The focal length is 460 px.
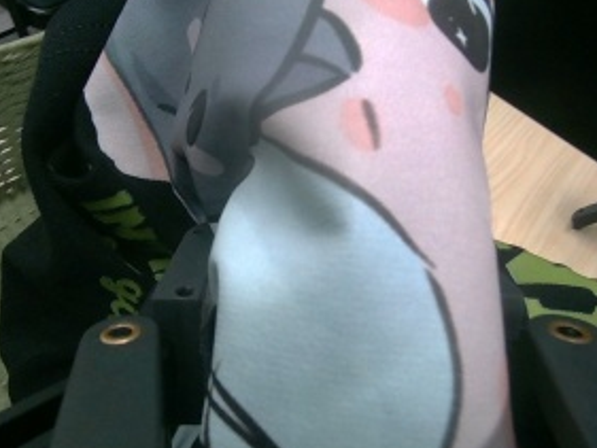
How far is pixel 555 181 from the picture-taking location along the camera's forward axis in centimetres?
52.4

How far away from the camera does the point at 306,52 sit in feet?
0.205

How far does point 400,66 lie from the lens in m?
0.061

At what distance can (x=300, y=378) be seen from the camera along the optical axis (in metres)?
0.058

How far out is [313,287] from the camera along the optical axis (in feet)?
0.194

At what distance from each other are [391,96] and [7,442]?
0.236ft

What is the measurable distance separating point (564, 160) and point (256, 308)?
589 millimetres

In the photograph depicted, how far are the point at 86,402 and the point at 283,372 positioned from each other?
2.5 centimetres

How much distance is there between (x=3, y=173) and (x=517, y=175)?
49.8 cm

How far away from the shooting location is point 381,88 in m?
0.060

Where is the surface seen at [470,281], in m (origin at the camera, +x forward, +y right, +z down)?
(0.059, 0.022, 0.007)

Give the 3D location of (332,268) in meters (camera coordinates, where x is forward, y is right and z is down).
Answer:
(0.059, 0.004, 0.006)

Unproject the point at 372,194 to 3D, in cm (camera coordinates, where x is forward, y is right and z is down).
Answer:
(5.7, 0.9, -0.4)

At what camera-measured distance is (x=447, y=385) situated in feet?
0.183

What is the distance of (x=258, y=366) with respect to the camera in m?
0.060

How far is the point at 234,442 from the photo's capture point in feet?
0.195

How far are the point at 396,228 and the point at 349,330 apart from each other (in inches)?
0.55
